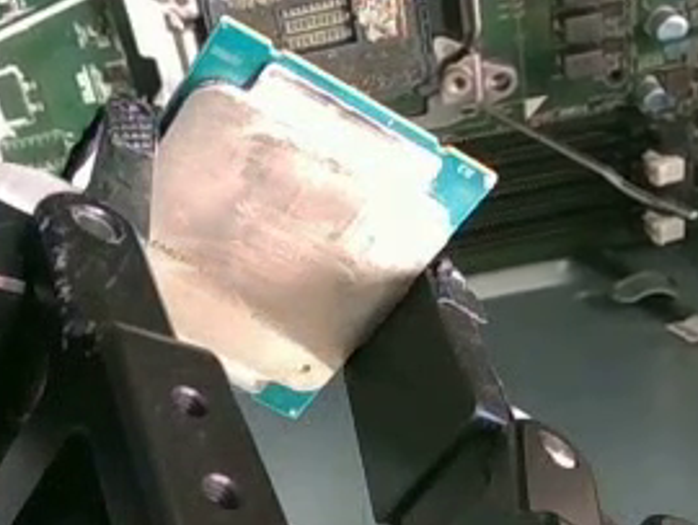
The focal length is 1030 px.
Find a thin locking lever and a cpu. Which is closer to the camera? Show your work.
Thin locking lever: at (585, 159), depth ≈ 29.7 cm
Cpu: at (314, 226), depth ≈ 14.2 cm
Comparison: 14.2 < 29.7
Closer: cpu
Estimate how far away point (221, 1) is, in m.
0.271
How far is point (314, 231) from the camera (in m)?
0.143
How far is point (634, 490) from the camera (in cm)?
24.6
